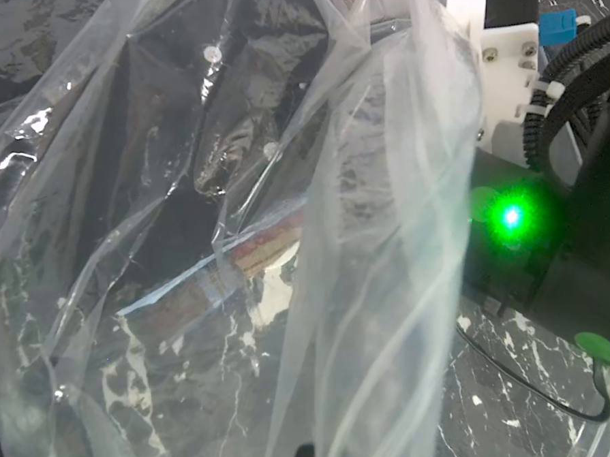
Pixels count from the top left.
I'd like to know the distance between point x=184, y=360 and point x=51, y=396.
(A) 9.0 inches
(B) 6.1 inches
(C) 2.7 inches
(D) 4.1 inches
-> C
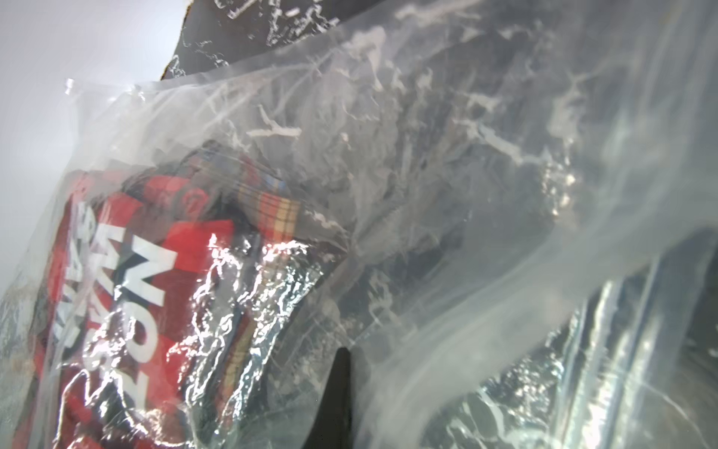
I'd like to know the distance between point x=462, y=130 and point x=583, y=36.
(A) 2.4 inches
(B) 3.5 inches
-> A
